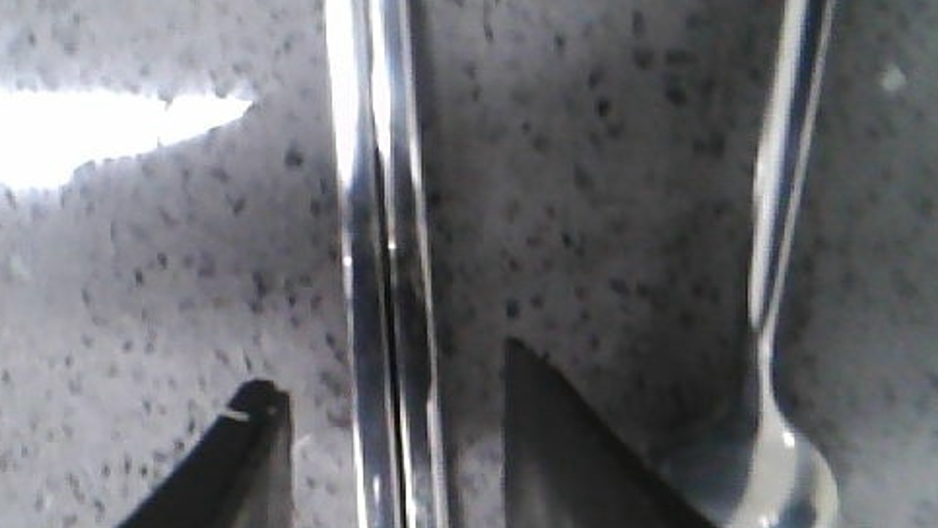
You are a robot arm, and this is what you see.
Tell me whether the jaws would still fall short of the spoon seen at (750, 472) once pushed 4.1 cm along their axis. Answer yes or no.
no
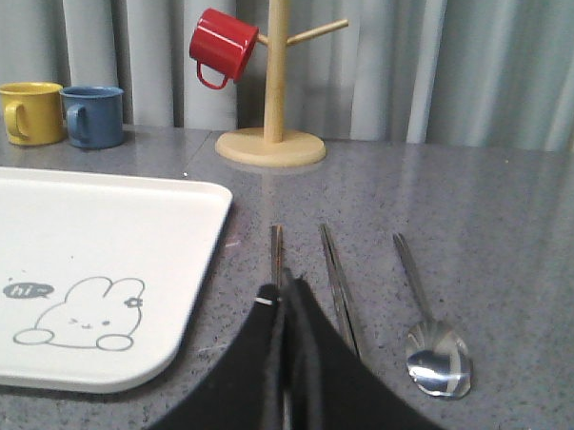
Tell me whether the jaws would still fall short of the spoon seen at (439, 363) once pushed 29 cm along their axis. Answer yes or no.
no
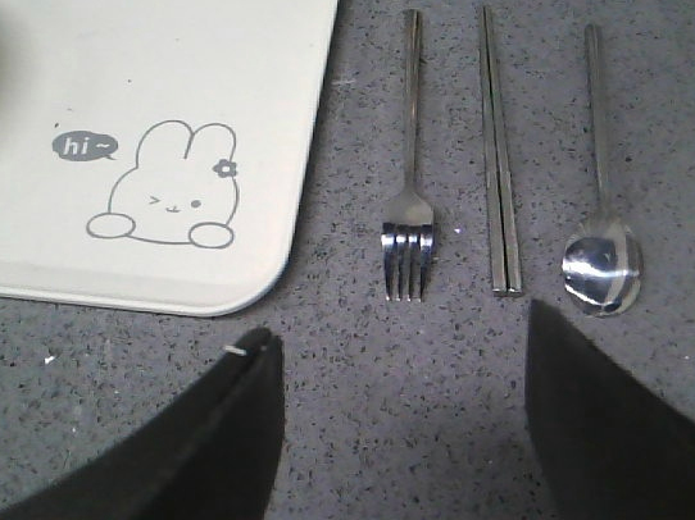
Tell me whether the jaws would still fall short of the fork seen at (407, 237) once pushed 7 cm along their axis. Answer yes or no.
yes
